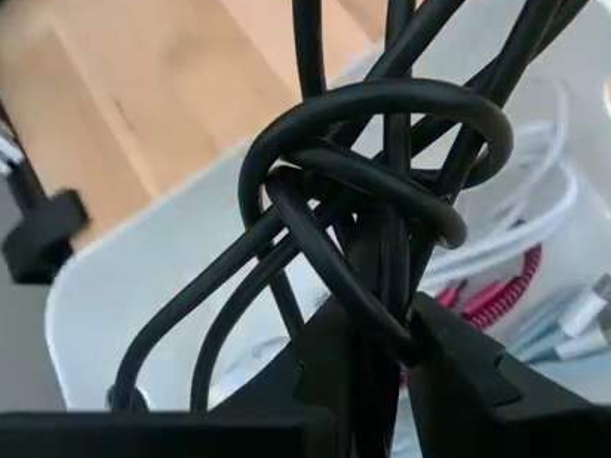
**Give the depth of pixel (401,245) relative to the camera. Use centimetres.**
About 8.3 centimetres from the camera.

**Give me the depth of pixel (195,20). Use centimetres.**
Somewhere near 27.0 centimetres.

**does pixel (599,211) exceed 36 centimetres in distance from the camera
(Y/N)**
N

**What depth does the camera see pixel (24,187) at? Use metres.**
I'd estimate 0.304 metres.

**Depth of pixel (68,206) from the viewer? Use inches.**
11.0 inches, roughly.

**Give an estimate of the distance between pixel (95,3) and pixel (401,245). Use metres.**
Around 0.298 metres.

